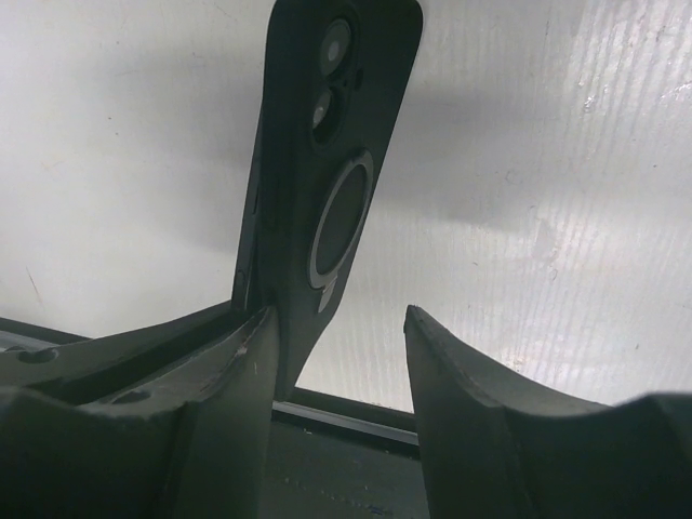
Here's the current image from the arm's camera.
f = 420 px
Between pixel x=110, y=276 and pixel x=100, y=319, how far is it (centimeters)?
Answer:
5.0 centimeters.
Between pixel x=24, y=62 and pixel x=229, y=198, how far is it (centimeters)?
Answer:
13.3 centimeters.
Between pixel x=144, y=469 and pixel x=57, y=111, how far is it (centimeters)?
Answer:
24.8 centimeters.
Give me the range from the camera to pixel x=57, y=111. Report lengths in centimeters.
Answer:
23.1 centimeters.
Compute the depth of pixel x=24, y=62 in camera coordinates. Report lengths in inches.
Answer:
8.8 inches.
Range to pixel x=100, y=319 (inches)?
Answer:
12.2 inches.
